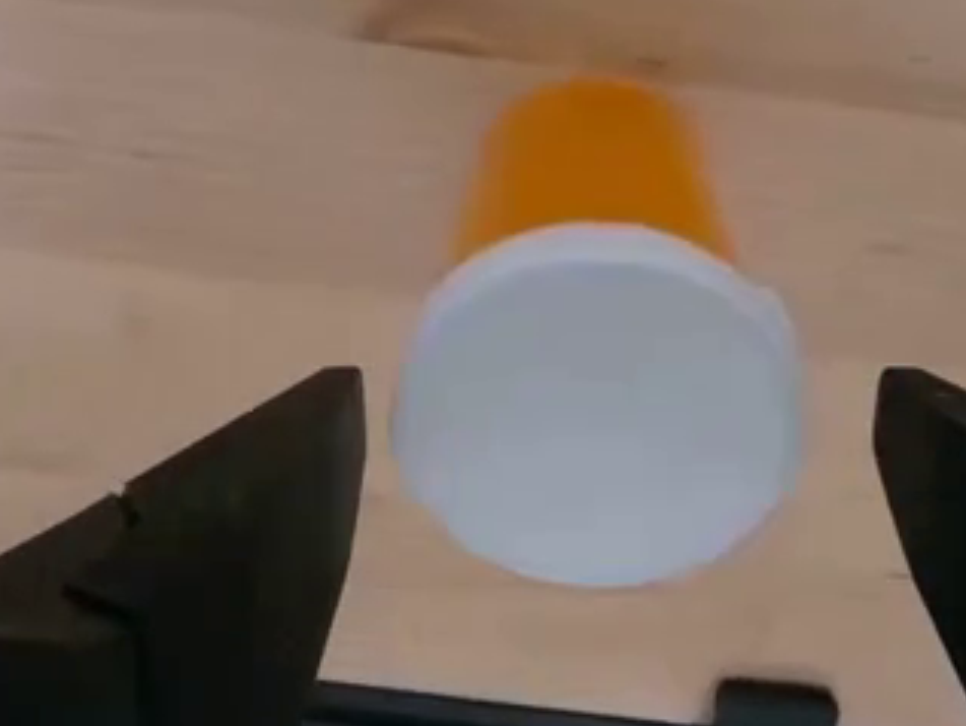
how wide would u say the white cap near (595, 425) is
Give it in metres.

0.042 m

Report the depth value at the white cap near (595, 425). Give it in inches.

4.2 in

